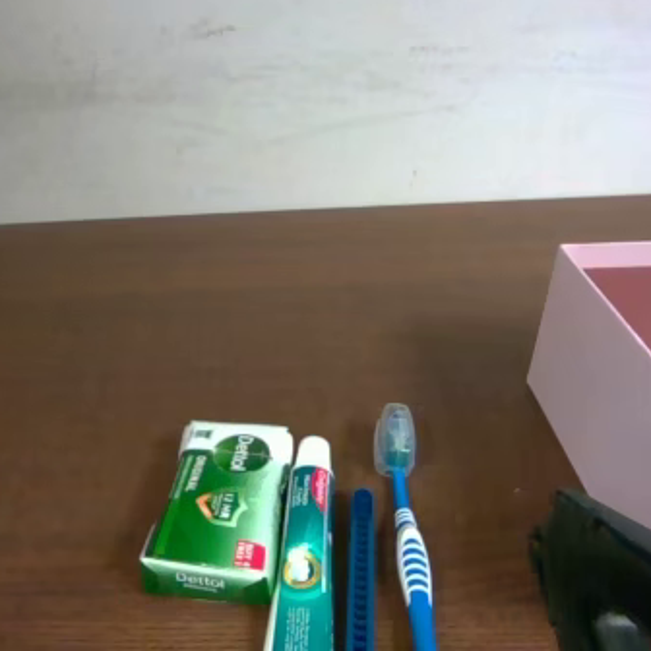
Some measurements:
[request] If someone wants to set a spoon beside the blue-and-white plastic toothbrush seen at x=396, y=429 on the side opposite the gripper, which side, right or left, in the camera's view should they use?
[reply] Right
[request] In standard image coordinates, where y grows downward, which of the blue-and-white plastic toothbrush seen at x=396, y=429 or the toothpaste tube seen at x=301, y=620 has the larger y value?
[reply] The toothpaste tube
